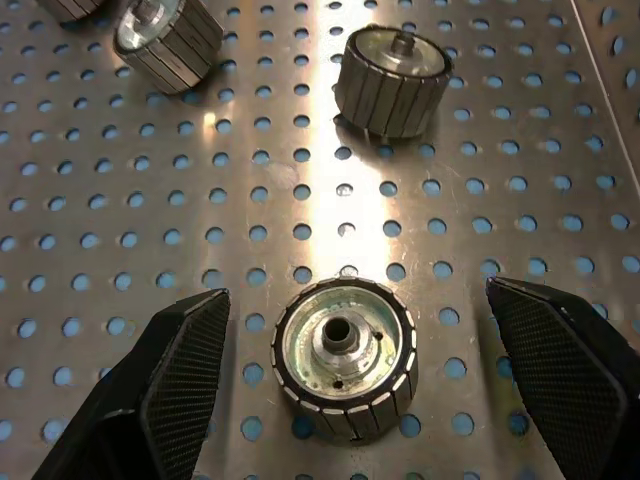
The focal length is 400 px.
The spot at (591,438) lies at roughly 6.6 cm from the camera.
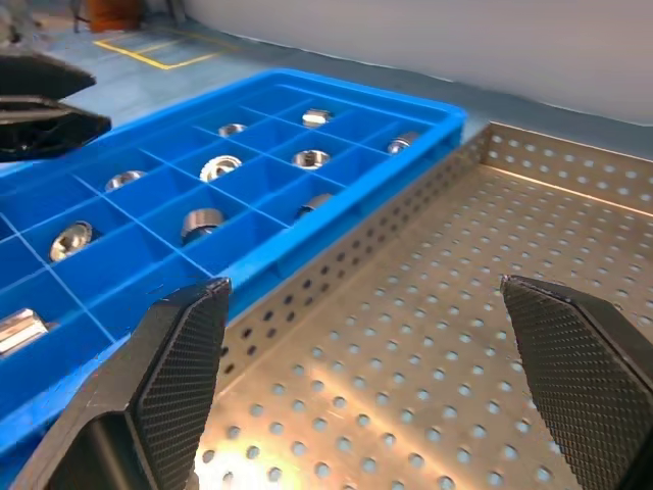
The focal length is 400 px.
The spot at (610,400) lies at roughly 6.6 cm from the camera.
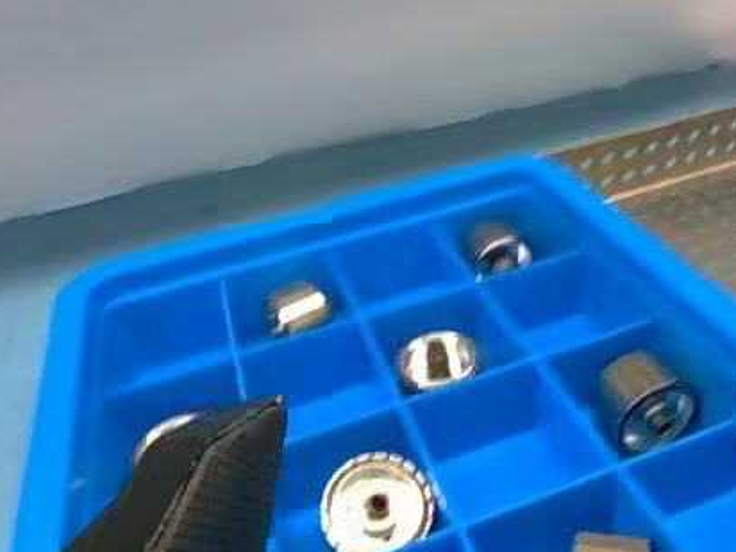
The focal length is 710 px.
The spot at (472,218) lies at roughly 33.2 cm from the camera.
